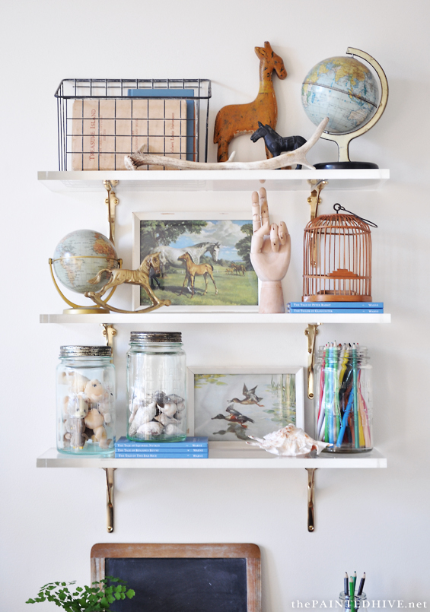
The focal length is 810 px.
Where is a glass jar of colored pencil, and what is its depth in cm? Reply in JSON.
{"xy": [343, 397], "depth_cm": 126.7}
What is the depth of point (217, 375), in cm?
134.7
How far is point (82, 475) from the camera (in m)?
1.35
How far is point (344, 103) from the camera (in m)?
1.25
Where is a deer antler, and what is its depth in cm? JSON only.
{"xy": [229, 164], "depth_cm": 125.9}
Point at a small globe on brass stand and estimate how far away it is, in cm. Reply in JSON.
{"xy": [344, 102], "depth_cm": 124.6}
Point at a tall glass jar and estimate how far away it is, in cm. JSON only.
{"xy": [156, 387], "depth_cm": 128.6}
